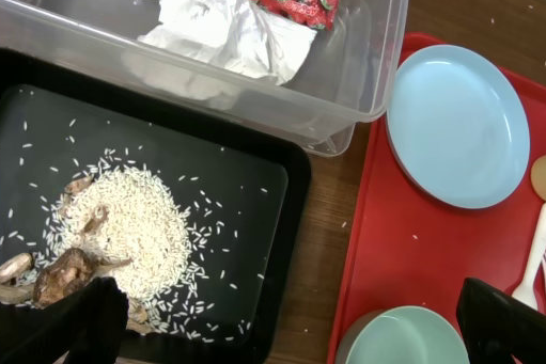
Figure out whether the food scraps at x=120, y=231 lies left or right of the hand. Looks like left.
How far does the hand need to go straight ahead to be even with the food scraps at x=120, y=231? 15.9 centimeters or so.
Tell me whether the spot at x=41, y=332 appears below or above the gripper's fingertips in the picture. The spot at x=41, y=332 appears below the gripper's fingertips in the picture.
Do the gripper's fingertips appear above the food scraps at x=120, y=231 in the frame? No.
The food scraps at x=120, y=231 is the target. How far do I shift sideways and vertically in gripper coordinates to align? Go 13.9 centimeters left and 9.3 centimeters down.
